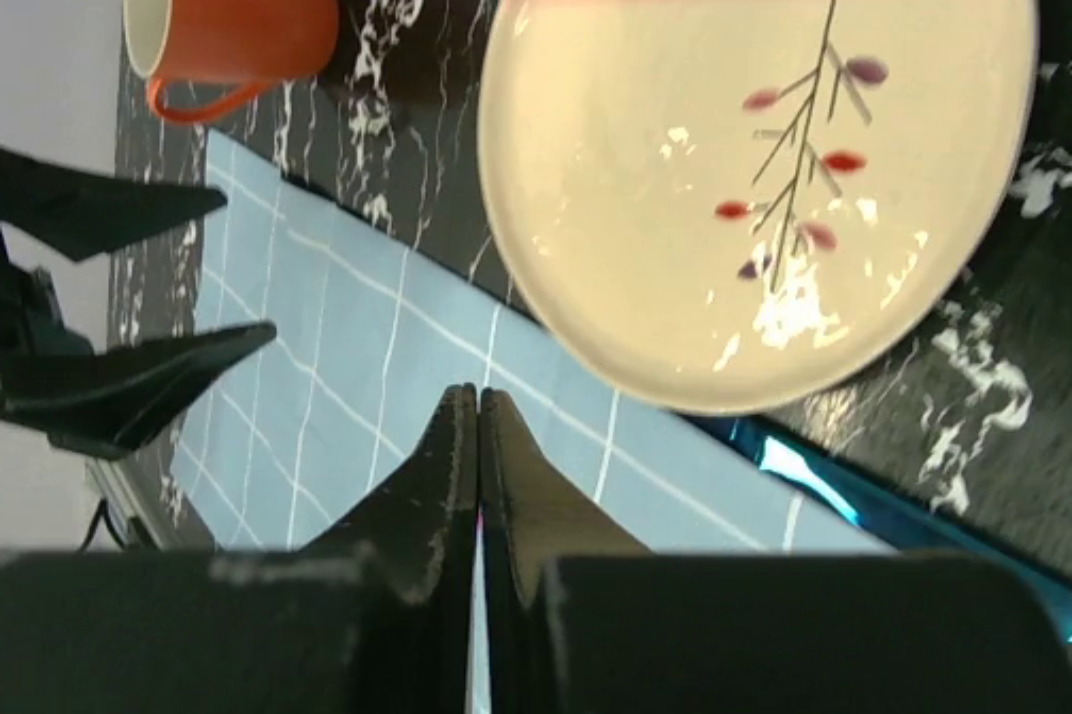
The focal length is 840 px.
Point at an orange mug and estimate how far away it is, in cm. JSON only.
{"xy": [218, 11], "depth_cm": 43.5}
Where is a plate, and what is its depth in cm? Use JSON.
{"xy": [758, 79], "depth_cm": 26.7}
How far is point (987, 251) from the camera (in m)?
0.22
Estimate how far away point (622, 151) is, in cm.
31.4
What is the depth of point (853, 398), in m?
0.26
